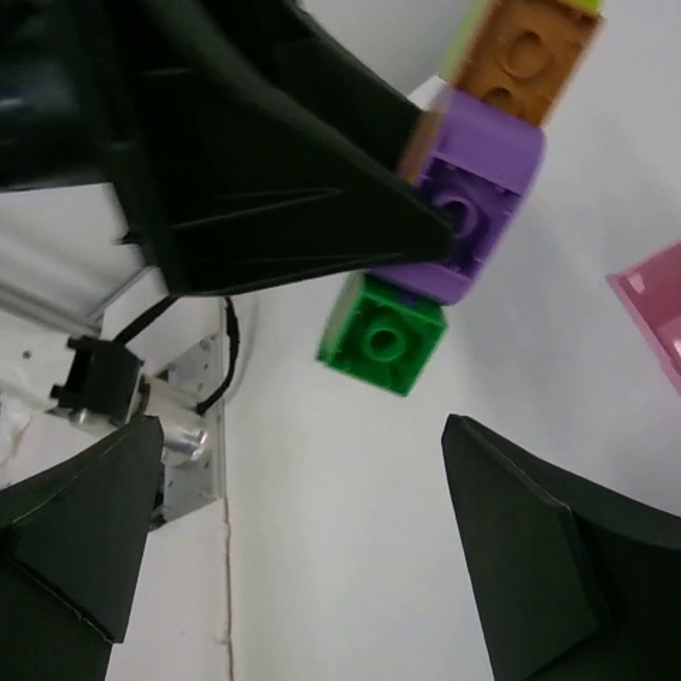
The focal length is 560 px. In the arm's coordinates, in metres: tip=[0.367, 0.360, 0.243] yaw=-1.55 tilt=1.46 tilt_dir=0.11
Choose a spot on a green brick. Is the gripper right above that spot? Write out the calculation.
Green brick: pixel (382, 334)
Spot straight below the gripper: (591, 567)
Gap right in the image ≈ 0.009 m, ignoring height (the point only appears left of the landing spot because of the viewpoint)
Gap up in the image ≈ 0.042 m
Image right, in the arm's axes = (cos(yaw), sin(yaw)) = (cos(-1.55), sin(-1.55)) = (0.021, -1.000)
Image up, in the arm's axes = (-sin(yaw), cos(yaw)) = (1.000, 0.021)
Move = gap right · image right + gap up · image up = 0.009 · (0.021, -1.000) + 0.042 · (1.000, 0.021) = (0.042, -0.008) m
Goal = tip + move = (0.367, 0.360) + (0.042, -0.008) = (0.409, 0.352) m
Distance to move = √(0.042² + (-0.008)²) = 0.043 m
Lined up (within 0.02 m)? 0.043 ≥ 0.02, so no
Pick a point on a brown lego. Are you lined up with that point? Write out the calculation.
Brown lego: pixel (527, 46)
Spot straight below the gripper: (591, 567)
Gap right in the image ≈ 0.083 m, ignoring height (the point only appears left of the landing spot because of the viewpoint)
Gap up in the image ≈ 0.087 m
Image right, in the arm's axes = (cos(yaw), sin(yaw)) = (cos(-1.55), sin(-1.55)) = (0.021, -1.000)
Image up, in the arm's axes = (-sin(yaw), cos(yaw)) = (1.000, 0.021)
Move = gap right · image right + gap up · image up = 0.083 · (0.021, -1.000) + 0.087 · (1.000, 0.021) = (0.089, -0.081) m
Goal = tip + move = (0.367, 0.360) + (0.089, -0.081) = (0.456, 0.279) m
Distance to move = √(0.089² + (-0.081)²) = 0.120 m
Lined up (within 0.02 m)? 0.120 ≥ 0.02, so no
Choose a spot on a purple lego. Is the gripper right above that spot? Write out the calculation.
Purple lego: pixel (477, 173)
Spot straight below the gripper: (591, 567)
Gap right in the image ≈ 0.058 m, ignoring height (the point only appears left of the landing spot because of the viewpoint)
Gap up in the image ≈ 0.064 m
Image right, in the arm's axes = (cos(yaw), sin(yaw)) = (cos(-1.55), sin(-1.55)) = (0.021, -1.000)
Image up, in the arm's axes = (-sin(yaw), cos(yaw)) = (1.000, 0.021)
Move = gap right · image right + gap up · image up = 0.058 · (0.021, -1.000) + 0.064 · (1.000, 0.021) = (0.065, -0.057) m
Goal = tip + move = (0.367, 0.360) + (0.065, -0.057) = (0.432, 0.303) m
Distance to move = √(0.065² + (-0.057)²) = 0.086 m
Lined up (within 0.02 m)? 0.086 ≥ 0.02, so no
